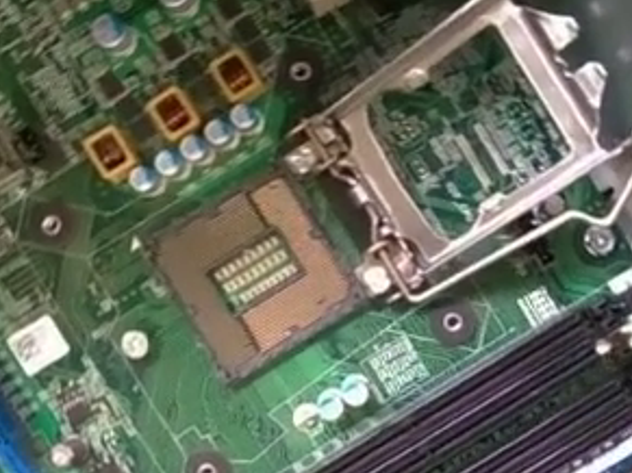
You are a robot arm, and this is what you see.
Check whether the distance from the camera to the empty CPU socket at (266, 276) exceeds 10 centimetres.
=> Yes
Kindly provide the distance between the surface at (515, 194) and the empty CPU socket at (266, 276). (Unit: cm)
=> Approx. 6.7 centimetres
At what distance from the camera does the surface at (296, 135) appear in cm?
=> Approx. 22.5 centimetres
